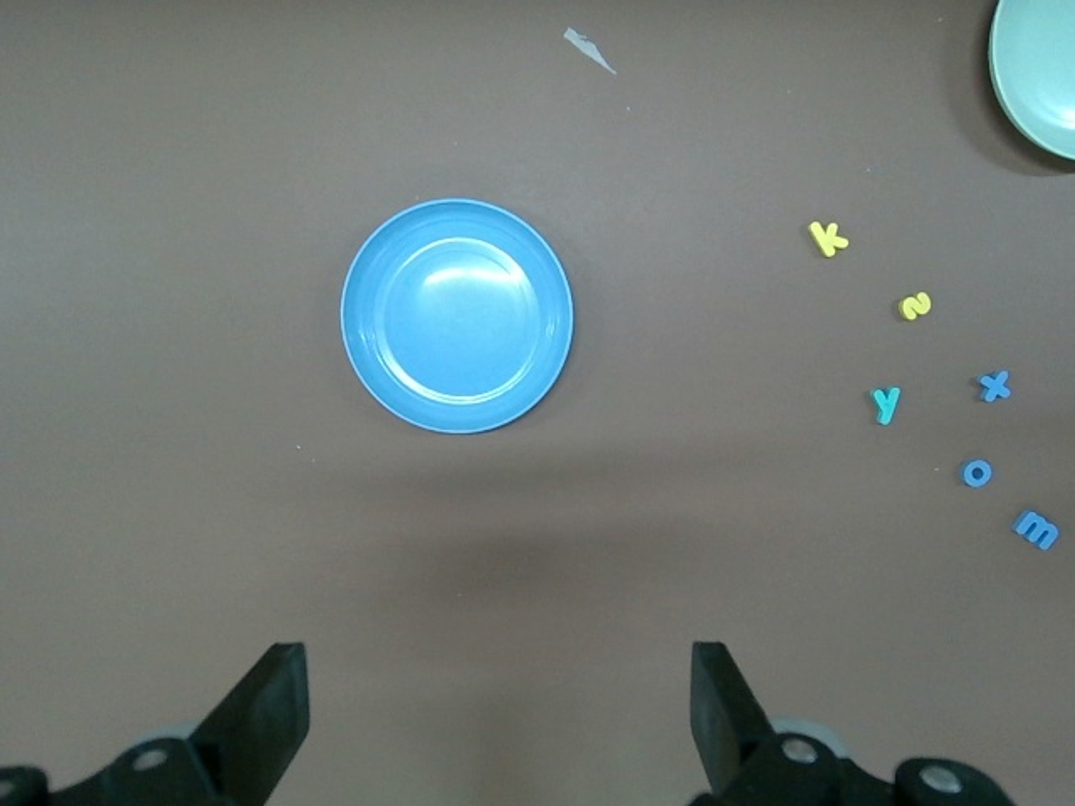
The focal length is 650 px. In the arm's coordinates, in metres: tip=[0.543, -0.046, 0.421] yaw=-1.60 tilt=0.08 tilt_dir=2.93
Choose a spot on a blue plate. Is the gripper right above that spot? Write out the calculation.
Blue plate: pixel (457, 319)
Spot straight below the gripper: (538, 402)
Offset right in the image ≈ -0.069 m
Offset up in the image ≈ 0.073 m
Image right, in the arm's axes = (cos(yaw), sin(yaw)) = (cos(-1.60), sin(-1.60)) = (-0.029, -1.000)
Image up, in the arm's axes = (-sin(yaw), cos(yaw)) = (1.000, -0.029)
Move = offset right * image right + offset up * image up = -0.069 * (-0.029, -1.000) + 0.073 * (1.000, -0.029) = (0.075, 0.067) m
Target = tip + move = (0.543, -0.046) + (0.075, 0.067) = (0.618, 0.021) m
Length of the move = sqrt(0.075^2 + 0.067^2) = 0.101 m
Lined up (within 0.02 m)? 0.101 >= 0.02, so no
